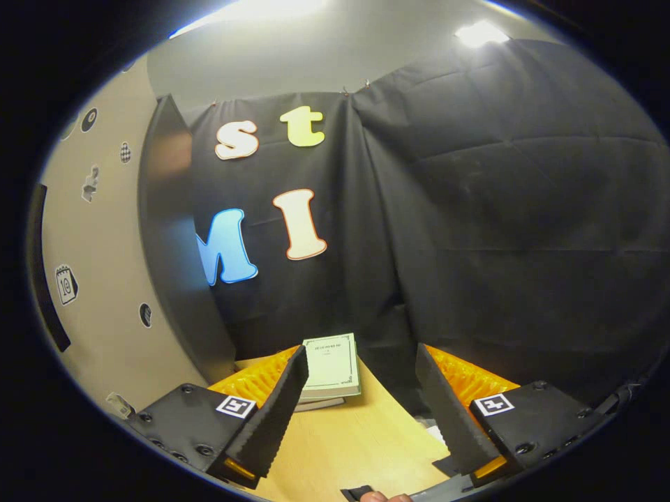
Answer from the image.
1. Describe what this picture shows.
A wide-angle view past two black and orange gripper fingers shows a wooden surface with books on it, in front of black cloth with large colorful letters attached.
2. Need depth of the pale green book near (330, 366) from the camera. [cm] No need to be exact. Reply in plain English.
I'd say 49 centimeters.
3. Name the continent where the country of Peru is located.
Peru is located in South America.
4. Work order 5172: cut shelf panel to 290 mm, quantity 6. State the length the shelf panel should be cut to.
290 mm
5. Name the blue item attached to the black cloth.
A letter M
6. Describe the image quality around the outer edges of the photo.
Dark, with rounded fisheye vignetting
